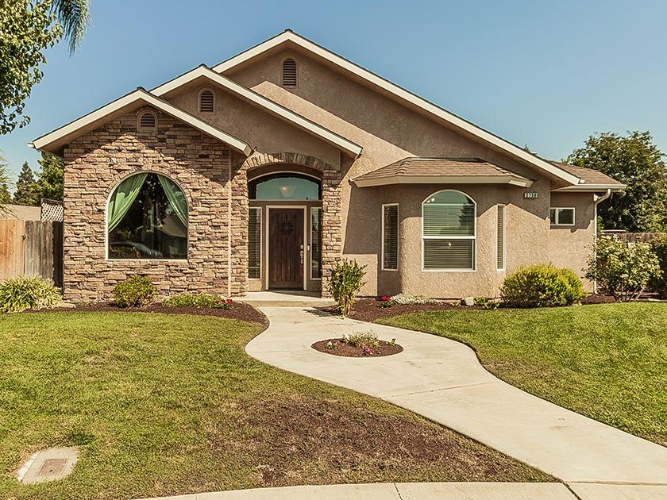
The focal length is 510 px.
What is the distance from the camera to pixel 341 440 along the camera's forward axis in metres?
4.63

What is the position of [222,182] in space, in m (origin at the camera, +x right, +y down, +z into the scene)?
(-2.88, -1.74, 13.11)

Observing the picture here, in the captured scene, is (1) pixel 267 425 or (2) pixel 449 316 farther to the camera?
(2) pixel 449 316

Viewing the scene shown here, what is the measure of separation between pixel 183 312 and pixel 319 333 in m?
3.47

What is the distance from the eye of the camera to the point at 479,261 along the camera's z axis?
1363 centimetres

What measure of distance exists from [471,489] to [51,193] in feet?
155

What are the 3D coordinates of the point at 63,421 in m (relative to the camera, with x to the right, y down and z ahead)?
(-2.63, 1.67, 4.85)

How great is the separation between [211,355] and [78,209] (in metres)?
7.43

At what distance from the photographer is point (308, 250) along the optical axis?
15.3m

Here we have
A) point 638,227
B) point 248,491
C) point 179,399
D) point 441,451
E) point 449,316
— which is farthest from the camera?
point 638,227

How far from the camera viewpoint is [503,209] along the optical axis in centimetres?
1389

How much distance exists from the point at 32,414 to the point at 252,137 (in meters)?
10.4

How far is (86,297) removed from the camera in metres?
12.8

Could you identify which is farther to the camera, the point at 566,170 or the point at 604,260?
the point at 566,170

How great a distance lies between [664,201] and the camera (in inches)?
1310

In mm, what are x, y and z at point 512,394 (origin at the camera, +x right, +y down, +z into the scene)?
(2129, 1720, 6205)

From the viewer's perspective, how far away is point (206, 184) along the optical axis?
13.0 m

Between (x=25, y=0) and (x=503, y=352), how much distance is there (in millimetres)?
10702

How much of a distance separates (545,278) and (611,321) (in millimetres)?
2286

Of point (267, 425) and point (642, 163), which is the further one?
point (642, 163)

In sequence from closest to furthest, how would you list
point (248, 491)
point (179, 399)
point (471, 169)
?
point (248, 491), point (179, 399), point (471, 169)

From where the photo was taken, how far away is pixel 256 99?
13.6 metres

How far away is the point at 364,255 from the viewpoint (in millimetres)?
14325
